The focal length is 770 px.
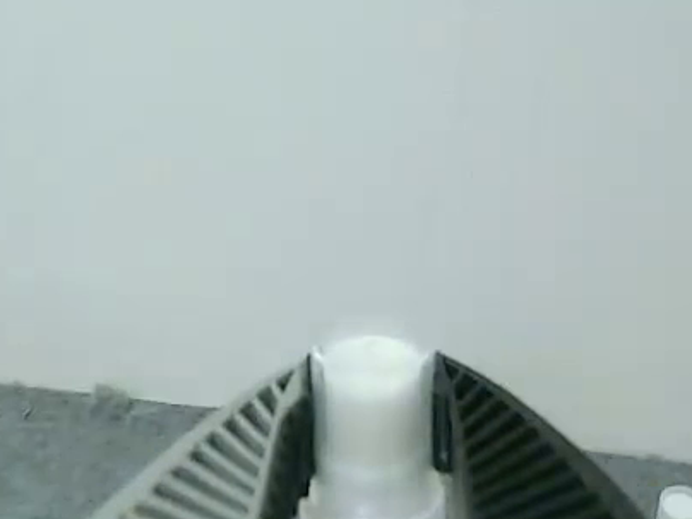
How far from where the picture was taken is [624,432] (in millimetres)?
544

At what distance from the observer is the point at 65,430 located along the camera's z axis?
499 millimetres

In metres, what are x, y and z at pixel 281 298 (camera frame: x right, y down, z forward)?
(-0.043, 0.027, 0.532)

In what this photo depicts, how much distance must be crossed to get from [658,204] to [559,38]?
12.3 centimetres

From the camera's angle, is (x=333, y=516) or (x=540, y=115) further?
(x=540, y=115)

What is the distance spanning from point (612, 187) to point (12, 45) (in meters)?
0.370

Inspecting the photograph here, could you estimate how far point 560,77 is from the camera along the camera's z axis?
1.445 feet

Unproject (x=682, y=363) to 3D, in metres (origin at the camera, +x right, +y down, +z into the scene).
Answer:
(0.230, 0.072, 0.513)

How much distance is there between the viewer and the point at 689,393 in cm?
52.3

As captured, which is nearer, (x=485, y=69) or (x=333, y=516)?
(x=333, y=516)

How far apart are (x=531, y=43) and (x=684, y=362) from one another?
0.800ft

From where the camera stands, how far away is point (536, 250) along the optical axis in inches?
19.31

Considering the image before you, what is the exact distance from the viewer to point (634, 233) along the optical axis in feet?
1.563

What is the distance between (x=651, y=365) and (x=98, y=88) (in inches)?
15.78

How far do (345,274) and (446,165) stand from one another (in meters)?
0.103

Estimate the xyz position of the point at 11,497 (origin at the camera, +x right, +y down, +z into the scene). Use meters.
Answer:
(-0.185, 0.132, 0.452)

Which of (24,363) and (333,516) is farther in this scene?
(24,363)

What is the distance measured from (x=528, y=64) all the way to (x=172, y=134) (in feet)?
0.727

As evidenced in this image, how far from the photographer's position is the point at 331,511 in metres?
0.127

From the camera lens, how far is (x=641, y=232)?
1.559 feet

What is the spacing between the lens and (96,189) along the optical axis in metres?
0.515
